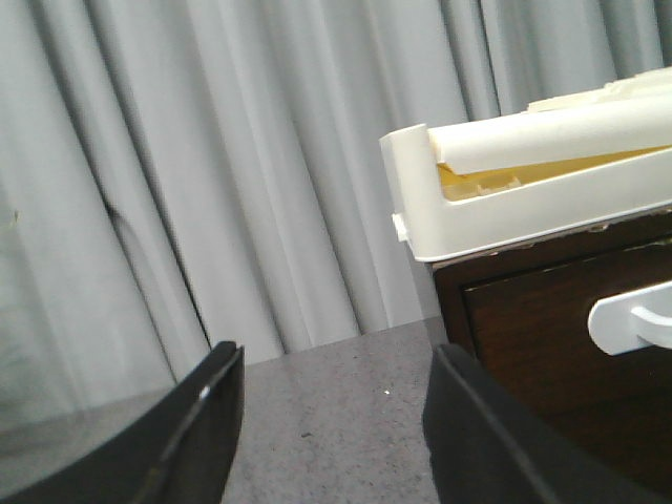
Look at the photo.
Question: Distance of the white handle near <630, 315> from the lens? Round it.
Answer: 26 centimetres

Question: Lateral shift needed to align the end effector with the white handle near <630, 315>? Round it.
Answer: right 15 centimetres

Question: Is the robot's tool lined up with the cream tray near <504, 189>, allowing 5 centimetres of error?
Answer: no

Question: 10 centimetres forward along the gripper axis — would that still leave it short of the cream tray near <504, 189>?
Answer: yes

